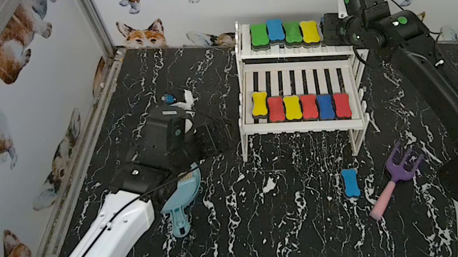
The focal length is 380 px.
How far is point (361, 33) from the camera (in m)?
0.65
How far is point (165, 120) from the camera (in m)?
0.60
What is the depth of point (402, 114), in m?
1.07
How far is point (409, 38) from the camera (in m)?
0.60
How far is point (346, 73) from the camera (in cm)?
99.6
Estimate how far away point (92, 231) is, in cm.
49.5
